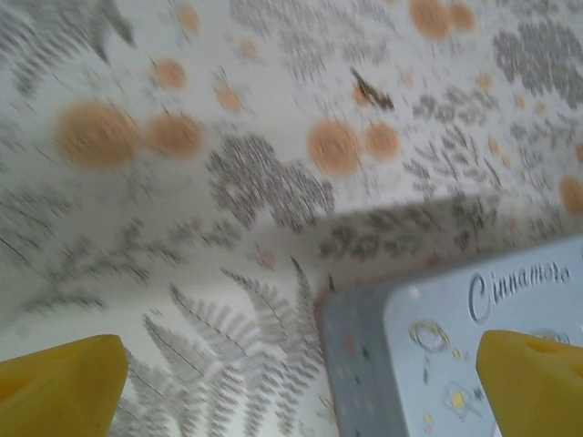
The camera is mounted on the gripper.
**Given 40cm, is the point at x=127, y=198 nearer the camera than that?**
yes

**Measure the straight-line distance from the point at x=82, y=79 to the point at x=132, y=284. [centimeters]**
11.7cm

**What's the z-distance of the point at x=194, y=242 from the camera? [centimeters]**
20.0cm

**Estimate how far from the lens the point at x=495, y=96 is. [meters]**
0.326m

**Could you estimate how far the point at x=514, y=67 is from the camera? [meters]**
0.346m

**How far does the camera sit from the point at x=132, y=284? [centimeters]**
18.4cm

